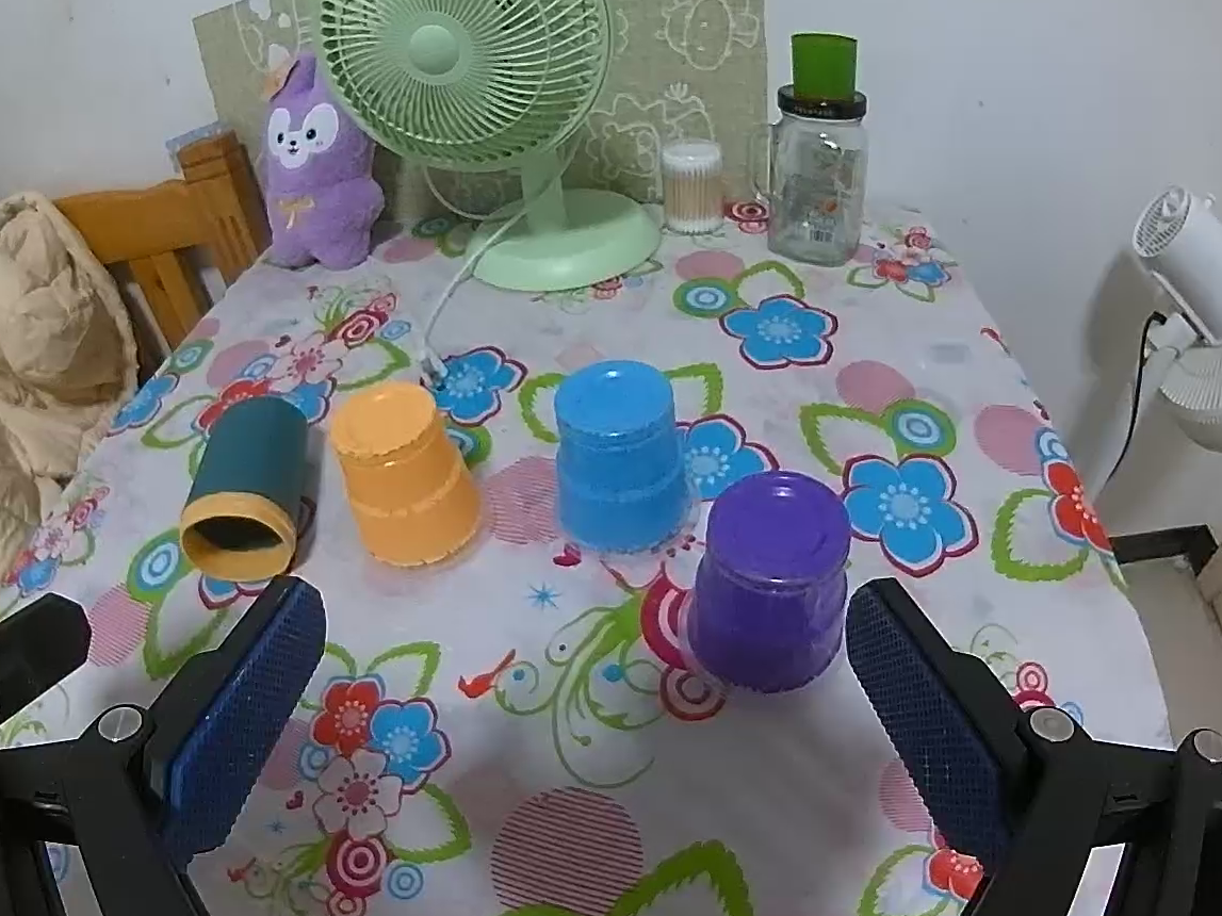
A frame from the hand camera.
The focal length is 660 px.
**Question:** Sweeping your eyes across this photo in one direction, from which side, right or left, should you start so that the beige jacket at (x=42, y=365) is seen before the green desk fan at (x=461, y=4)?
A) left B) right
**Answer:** A

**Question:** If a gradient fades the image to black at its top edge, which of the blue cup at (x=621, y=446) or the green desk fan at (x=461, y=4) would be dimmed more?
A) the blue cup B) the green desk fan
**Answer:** B

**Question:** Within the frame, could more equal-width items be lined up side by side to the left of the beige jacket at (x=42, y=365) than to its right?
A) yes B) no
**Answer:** B

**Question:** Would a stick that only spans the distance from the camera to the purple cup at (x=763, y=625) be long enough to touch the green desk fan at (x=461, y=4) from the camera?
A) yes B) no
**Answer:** B

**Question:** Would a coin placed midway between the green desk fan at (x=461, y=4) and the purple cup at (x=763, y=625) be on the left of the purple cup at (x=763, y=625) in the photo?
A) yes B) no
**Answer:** A

